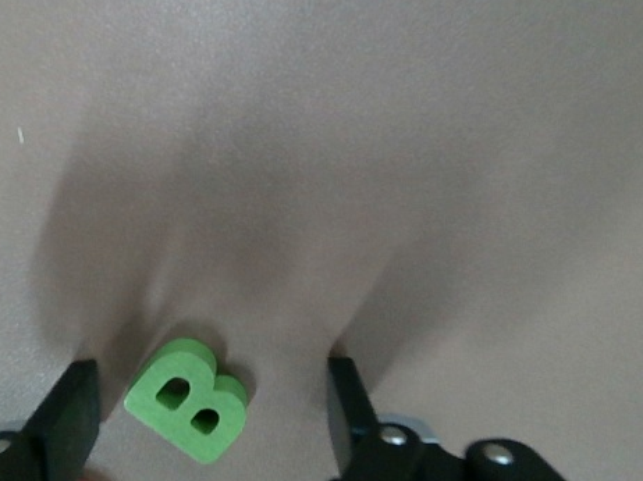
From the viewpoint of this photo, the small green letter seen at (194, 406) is 14.5 cm away.
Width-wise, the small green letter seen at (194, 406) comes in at 3.2 cm.
